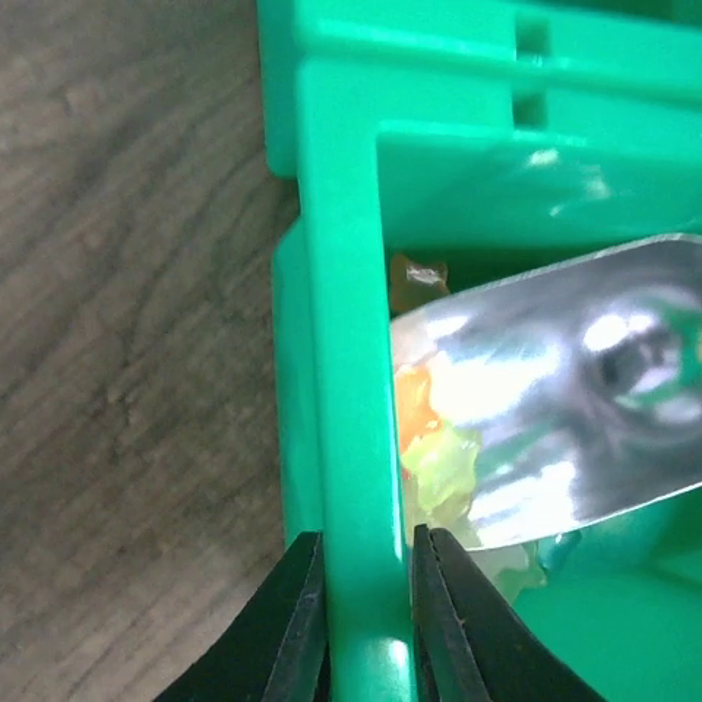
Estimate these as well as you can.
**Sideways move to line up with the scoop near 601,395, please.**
right by 5.6 cm

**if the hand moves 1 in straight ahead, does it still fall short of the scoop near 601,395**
yes

